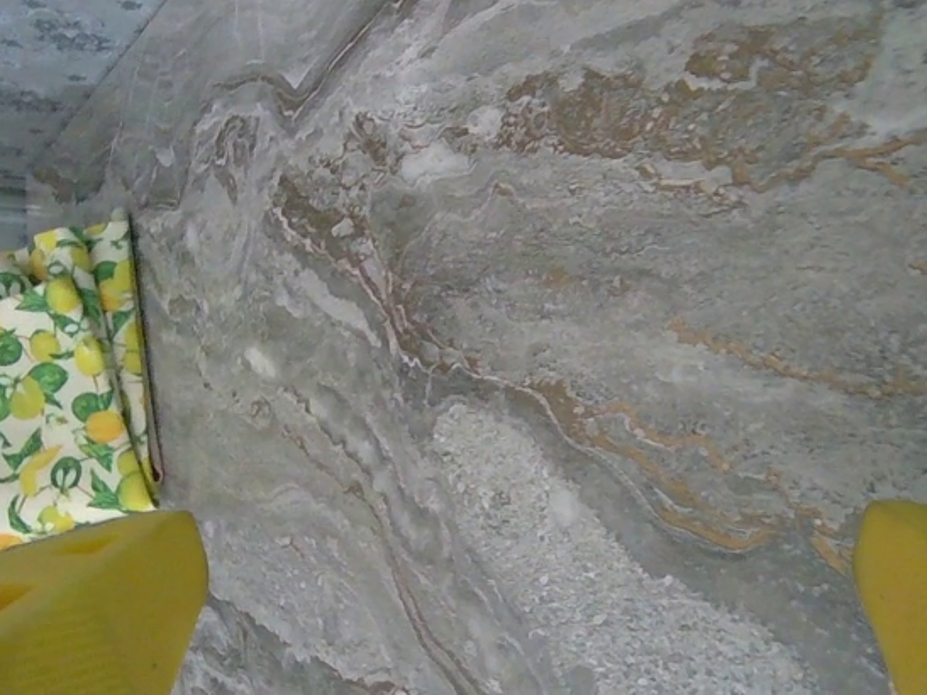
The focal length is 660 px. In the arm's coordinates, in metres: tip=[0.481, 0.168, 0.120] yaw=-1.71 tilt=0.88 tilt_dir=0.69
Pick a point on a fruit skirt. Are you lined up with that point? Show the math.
Fruit skirt: at (48, 409)
Where the gripper would land if lowered straight down: (791, 455)
Error right in the picture: about -0.443 m
Error up in the picture: about -0.002 m
Picture right, in the arm's axes = (cos(yaw), sin(yaw)) = (cos(-1.71), sin(-1.71)) = (-0.139, -0.990)
Picture up, in the arm's axes = (-sin(yaw), cos(yaw)) = (0.990, -0.139)
Move = error right * picture right + error up * picture up = -0.443 * (-0.139, -0.990) + (-0.002) * (0.990, -0.139) = (0.060, 0.439) m
Target = tip + move = (0.481, 0.168) + (0.060, 0.439) = (0.541, 0.607) m
Distance to move = sqrt(0.060^2 + 0.439^2) = 0.443 m
Lined up (within 0.02 m)? 0.443 >= 0.02, so no
